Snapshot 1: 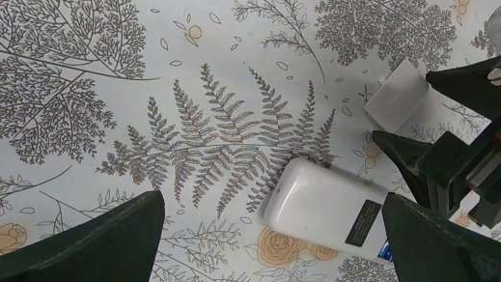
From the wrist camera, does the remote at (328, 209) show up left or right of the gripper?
right
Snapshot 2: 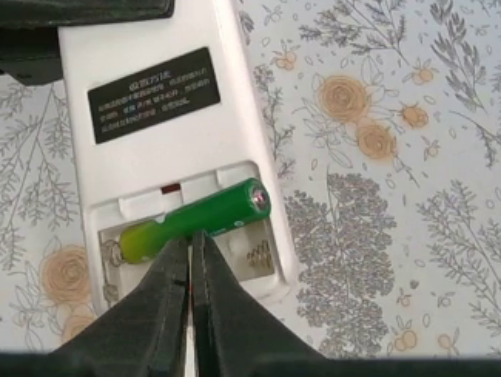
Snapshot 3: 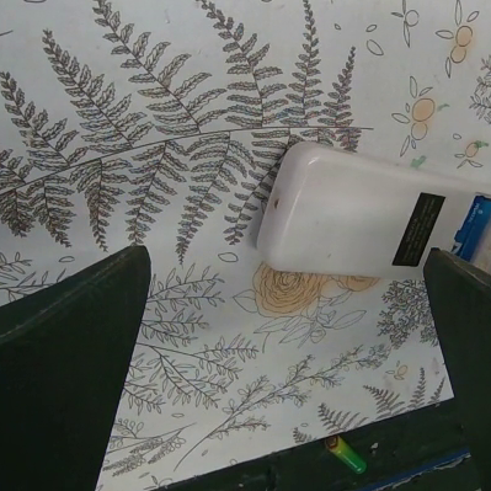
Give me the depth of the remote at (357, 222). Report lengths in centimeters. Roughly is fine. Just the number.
20
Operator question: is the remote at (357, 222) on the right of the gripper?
Yep
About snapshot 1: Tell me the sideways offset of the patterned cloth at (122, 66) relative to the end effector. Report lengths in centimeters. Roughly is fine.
left by 9
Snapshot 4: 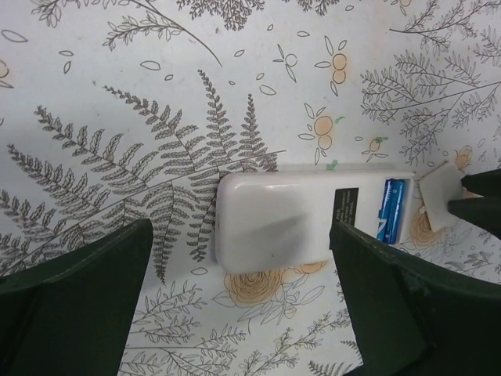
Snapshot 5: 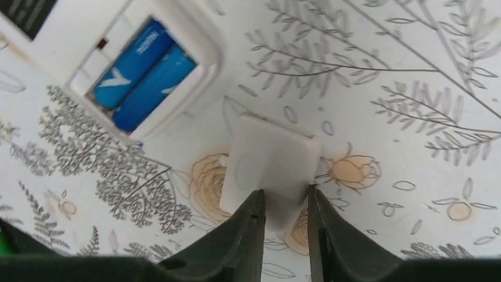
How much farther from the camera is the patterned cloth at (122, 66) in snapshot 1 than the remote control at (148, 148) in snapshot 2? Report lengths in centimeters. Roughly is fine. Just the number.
5
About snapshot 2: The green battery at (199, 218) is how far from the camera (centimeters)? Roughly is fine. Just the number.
15
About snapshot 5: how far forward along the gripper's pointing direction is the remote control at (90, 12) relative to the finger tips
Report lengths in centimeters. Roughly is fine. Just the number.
3
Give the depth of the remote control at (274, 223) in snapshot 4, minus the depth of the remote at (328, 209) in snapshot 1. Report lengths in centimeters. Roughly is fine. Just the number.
-11
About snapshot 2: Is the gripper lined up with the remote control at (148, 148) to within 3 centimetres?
Yep
